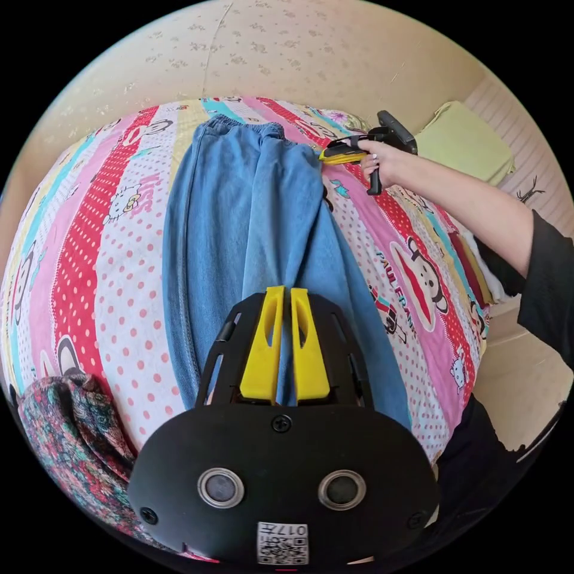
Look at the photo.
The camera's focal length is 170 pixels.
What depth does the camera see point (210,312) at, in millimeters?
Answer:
135 millimeters
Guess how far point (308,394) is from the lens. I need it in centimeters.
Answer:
6.1 centimeters
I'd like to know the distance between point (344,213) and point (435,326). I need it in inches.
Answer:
11.1 inches
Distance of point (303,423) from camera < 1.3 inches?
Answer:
No
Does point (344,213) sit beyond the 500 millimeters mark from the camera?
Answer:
No
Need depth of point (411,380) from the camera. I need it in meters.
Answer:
0.191 meters
